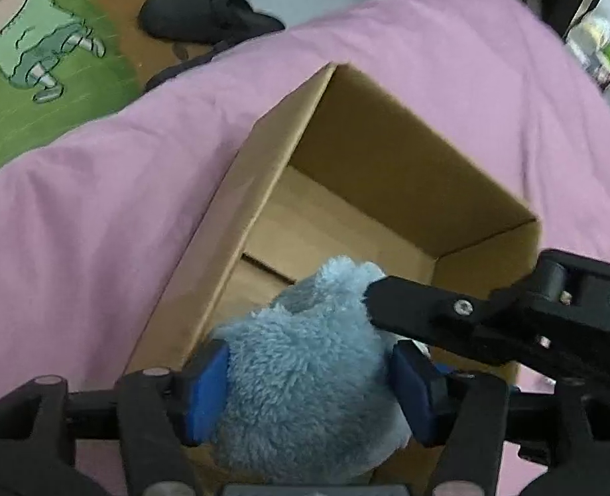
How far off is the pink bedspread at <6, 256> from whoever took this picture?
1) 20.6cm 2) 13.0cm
1
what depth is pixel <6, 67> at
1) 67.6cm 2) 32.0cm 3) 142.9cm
1
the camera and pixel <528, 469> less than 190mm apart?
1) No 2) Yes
1
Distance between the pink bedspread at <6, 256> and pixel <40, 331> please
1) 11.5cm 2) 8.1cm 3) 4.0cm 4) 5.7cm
3
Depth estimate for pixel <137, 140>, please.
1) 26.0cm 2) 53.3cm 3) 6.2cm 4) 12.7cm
1
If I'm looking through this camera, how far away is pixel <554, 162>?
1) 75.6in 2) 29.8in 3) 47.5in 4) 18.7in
4
